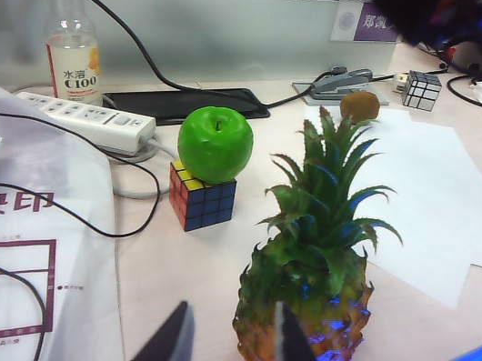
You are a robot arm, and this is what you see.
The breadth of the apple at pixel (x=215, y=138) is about 7.5 cm.
